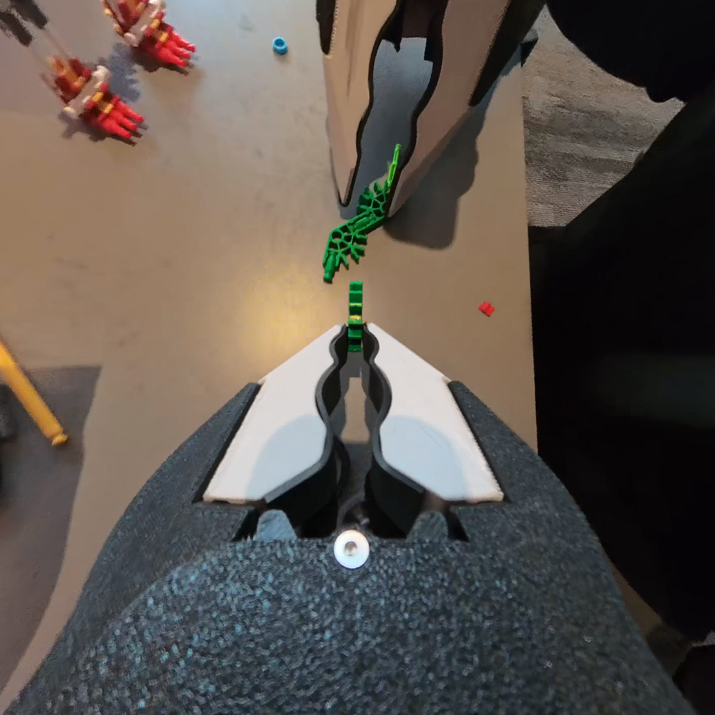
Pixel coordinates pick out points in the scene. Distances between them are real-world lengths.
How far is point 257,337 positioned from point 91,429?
0.326 feet

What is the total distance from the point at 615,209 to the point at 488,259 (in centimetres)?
12.1

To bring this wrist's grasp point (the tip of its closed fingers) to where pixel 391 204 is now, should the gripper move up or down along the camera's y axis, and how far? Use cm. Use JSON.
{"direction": "up", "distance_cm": 7.5}

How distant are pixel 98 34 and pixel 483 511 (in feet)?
1.063

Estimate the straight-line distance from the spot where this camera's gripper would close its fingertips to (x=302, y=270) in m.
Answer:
0.062

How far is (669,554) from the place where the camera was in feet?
0.704

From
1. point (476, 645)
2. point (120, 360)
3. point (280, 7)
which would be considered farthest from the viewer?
point (280, 7)

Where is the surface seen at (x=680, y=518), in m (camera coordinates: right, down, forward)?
(0.209, 0.104, 0.194)

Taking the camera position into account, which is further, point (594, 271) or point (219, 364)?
point (594, 271)

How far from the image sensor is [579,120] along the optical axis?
3.655 feet

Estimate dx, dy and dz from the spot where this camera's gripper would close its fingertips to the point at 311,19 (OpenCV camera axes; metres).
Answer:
(-0.032, -0.217, 0.054)

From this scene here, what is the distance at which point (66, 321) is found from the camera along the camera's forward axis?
6.55 inches

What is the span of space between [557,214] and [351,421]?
4.112ft

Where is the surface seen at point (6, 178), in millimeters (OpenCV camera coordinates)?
(-200, -102, 171)

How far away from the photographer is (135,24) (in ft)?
0.567

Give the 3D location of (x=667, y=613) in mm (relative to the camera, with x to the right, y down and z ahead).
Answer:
(258, 214, 250)

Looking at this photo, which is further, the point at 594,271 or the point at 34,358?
the point at 594,271

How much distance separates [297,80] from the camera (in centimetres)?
20.0

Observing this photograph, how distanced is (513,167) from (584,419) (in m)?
0.192

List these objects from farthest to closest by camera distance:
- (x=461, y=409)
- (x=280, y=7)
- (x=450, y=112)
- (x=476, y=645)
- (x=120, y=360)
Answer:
(x=280, y=7)
(x=120, y=360)
(x=450, y=112)
(x=461, y=409)
(x=476, y=645)

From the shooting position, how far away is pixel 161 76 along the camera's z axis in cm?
18.9

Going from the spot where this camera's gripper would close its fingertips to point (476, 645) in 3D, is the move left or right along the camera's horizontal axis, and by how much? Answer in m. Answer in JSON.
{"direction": "right", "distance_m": 0.016}

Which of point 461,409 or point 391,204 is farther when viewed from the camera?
point 391,204

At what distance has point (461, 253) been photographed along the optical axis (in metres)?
0.200

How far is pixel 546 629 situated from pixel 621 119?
1.742 metres

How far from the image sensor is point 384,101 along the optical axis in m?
0.206

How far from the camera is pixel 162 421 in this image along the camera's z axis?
0.167 m
